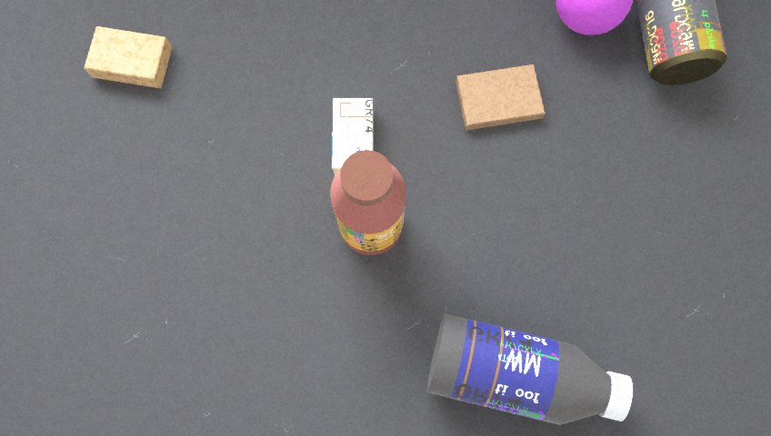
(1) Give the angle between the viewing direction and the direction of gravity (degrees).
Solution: 13°
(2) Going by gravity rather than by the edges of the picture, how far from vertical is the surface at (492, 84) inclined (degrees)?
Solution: 90°
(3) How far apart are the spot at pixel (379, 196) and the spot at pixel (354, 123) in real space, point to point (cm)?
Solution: 13.3cm
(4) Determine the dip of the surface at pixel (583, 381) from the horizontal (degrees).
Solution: 29°
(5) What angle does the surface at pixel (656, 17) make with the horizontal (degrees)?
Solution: 59°
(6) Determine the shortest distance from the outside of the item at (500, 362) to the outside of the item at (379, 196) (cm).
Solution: 6.2cm
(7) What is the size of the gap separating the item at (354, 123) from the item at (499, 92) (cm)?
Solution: 6.7cm
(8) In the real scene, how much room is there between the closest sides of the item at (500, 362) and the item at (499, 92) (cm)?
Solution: 14.5cm
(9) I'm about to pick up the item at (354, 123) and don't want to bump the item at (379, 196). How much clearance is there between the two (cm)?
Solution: 1.3cm
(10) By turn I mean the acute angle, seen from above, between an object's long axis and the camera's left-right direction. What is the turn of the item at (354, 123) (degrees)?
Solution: 90°
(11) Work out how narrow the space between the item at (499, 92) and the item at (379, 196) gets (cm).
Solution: 7.9cm
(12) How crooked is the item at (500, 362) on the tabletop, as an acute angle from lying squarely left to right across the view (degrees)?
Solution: 14°
